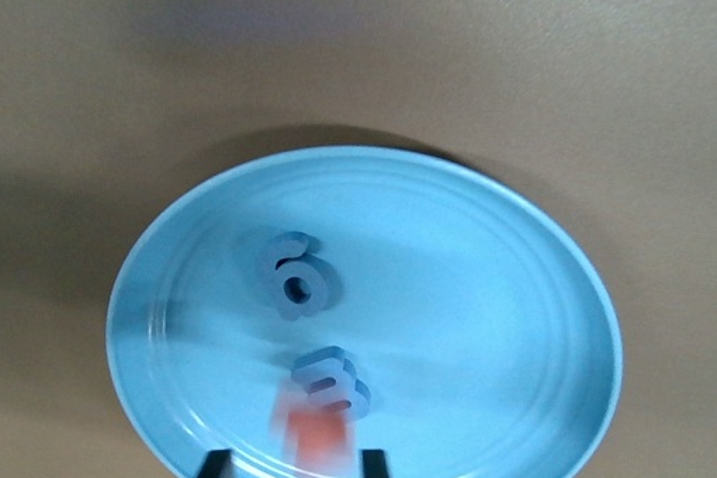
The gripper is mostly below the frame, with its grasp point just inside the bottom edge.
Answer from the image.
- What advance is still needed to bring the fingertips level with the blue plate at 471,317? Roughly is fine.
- 5 cm.
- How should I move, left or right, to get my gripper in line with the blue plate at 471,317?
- Right.
